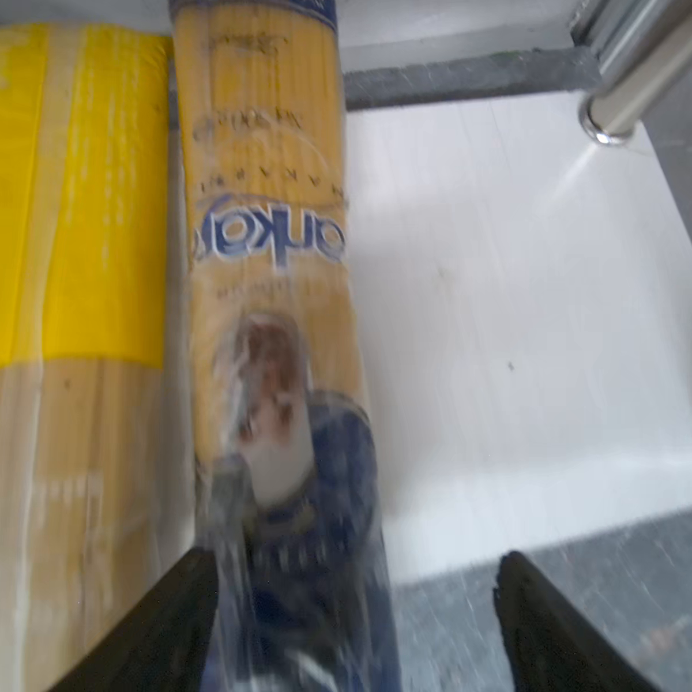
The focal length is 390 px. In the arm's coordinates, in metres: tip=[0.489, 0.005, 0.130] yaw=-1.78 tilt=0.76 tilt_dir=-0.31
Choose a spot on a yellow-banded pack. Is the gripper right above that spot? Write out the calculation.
Yellow-banded pack: at (25, 240)
Where the gripper would land: (348, 550)
Error right in the picture ≈ -0.105 m
Error up in the picture ≈ 0.090 m
Picture right, in the arm's axes = (cos(yaw), sin(yaw)) = (cos(-1.78), sin(-1.78)) = (-0.208, -0.978)
Picture up, in the arm's axes = (-sin(yaw), cos(yaw)) = (0.978, -0.208)
Move = error right × picture right + error up × picture up = -0.105 × (-0.208, -0.978) + 0.090 × (0.978, -0.208) = (0.110, 0.084) m
Goal = tip + move = (0.489, 0.005) + (0.110, 0.084) = (0.599, 0.089) m
Distance to move = √(0.110² + 0.084²) = 0.138 m
Lined up (within 0.02 m)? 0.138 ≥ 0.02, so no
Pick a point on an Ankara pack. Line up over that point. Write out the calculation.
Ankara pack: at (270, 240)
Where the gripper would land: (348, 550)
Error right in the picture ≈ -0.027 m
Error up in the picture ≈ 0.094 m
Picture right, in the arm's axes = (cos(yaw), sin(yaw)) = (cos(-1.78), sin(-1.78)) = (-0.208, -0.978)
Picture up, in the arm's axes = (-sin(yaw), cos(yaw)) = (0.978, -0.208)
Move = error right × picture right + error up × picture up = -0.027 × (-0.208, -0.978) + 0.094 × (0.978, -0.208) = (0.098, 0.007) m
Goal = tip + move = (0.489, 0.005) + (0.098, 0.007) = (0.587, 0.012) m
Distance to move = √(0.098² + 0.007²) = 0.098 m
Lined up to begin with (within 0.02 m)? 0.098 ≥ 0.02, so no
